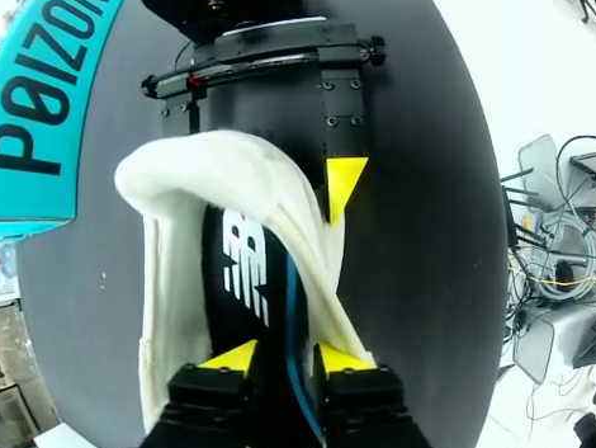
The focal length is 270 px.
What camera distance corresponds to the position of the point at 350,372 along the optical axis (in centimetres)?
8.0

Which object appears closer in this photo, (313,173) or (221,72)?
(221,72)

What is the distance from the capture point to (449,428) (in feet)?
0.469

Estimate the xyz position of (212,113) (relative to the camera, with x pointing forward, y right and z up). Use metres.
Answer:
(0.193, -0.066, 0.089)

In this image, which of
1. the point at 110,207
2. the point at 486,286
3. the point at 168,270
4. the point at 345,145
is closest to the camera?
the point at 168,270

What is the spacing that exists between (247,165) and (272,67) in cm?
8.7

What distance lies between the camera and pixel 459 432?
0.140 m

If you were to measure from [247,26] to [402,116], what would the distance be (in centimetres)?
11.3

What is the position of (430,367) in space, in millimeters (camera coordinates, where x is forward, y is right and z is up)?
(152, 95, -98)

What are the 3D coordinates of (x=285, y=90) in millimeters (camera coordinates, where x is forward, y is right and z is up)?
(181, -8, 99)

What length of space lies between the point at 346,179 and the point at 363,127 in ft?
0.092

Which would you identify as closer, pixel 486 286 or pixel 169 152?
pixel 169 152

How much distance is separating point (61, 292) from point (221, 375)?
0.327 meters

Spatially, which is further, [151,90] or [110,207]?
[110,207]

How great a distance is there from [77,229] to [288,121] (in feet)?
0.846

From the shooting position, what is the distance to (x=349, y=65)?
0.385ft

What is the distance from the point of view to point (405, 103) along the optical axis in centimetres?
16.3

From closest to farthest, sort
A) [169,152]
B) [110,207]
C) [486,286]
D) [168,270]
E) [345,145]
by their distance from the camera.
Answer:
1. [169,152]
2. [168,270]
3. [345,145]
4. [486,286]
5. [110,207]

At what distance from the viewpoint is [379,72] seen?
167 mm

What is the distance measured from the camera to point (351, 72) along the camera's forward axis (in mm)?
122

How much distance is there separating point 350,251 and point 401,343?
0.236 ft

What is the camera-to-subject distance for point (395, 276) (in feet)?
0.526

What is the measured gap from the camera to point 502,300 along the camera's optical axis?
0.470 feet
